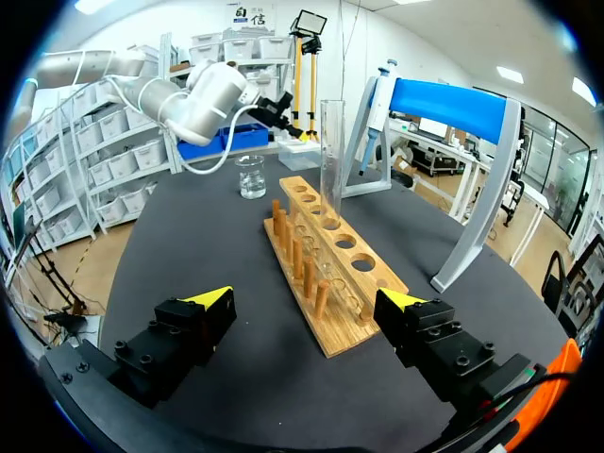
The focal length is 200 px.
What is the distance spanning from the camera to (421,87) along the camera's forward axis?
22.4cm

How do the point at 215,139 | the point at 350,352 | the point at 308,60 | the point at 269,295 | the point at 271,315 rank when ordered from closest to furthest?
the point at 350,352
the point at 271,315
the point at 269,295
the point at 215,139
the point at 308,60

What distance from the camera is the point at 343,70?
2.022 meters

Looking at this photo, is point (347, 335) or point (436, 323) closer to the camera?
point (436, 323)

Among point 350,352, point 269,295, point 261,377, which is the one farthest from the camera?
point 269,295

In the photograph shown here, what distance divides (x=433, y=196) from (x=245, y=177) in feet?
8.157

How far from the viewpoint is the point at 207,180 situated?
0.526 m

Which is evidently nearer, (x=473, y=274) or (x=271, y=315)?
(x=271, y=315)

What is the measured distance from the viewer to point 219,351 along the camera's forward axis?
16.4 centimetres

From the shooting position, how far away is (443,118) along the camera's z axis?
0.672 feet

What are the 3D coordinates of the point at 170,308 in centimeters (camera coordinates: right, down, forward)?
(-5.5, 3.5, 6.1)

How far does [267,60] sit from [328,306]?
1.901 m

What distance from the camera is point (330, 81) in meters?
2.084

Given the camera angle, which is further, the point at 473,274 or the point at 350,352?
the point at 473,274

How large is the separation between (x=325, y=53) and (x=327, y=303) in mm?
2725

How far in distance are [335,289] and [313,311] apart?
0.040m

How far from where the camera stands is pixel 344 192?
0.435 metres

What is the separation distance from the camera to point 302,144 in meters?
0.577

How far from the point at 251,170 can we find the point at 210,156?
4.797 ft

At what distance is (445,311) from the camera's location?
0.197 feet

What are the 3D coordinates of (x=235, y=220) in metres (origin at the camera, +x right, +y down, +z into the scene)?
(-0.134, 0.000, 0.364)

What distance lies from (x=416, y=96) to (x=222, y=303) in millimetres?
356

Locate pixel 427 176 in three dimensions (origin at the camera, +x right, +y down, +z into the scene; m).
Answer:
(1.933, -0.693, 2.705)
